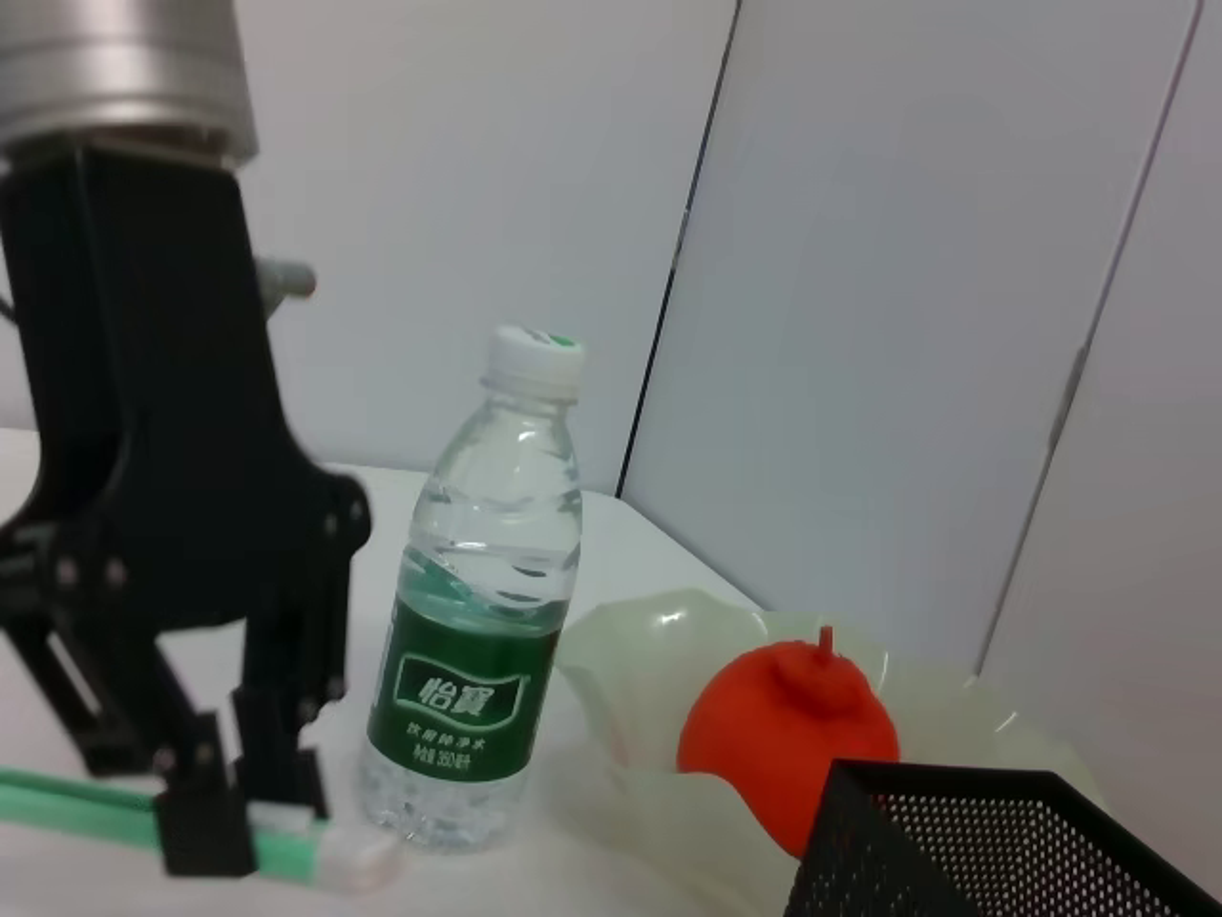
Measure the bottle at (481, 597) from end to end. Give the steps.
True size ~ 17.8 cm
Opposite edges: (420, 842), (547, 334)
Size in pixels = sqrt((547 - 420)**2 + (842 - 334)**2) = 524 px
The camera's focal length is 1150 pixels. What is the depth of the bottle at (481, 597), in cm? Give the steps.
Depth = focal length * true size / size in pixels = 1150 * 17.8 / 524 = 39.1 cm
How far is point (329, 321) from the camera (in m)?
0.798
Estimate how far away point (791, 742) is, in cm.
44.3
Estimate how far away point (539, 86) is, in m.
0.804
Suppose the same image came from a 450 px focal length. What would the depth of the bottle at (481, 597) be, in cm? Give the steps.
Depth = focal length * true size / size in pixels = 450 * 17.8 / 524 = 15.3 cm
